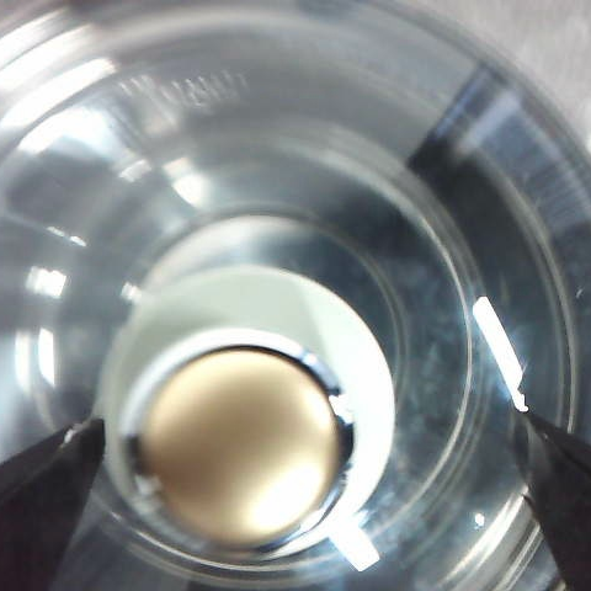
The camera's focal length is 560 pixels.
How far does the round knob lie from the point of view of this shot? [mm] Roughly 109 mm from the viewpoint.
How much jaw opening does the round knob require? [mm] 39 mm, roughly.
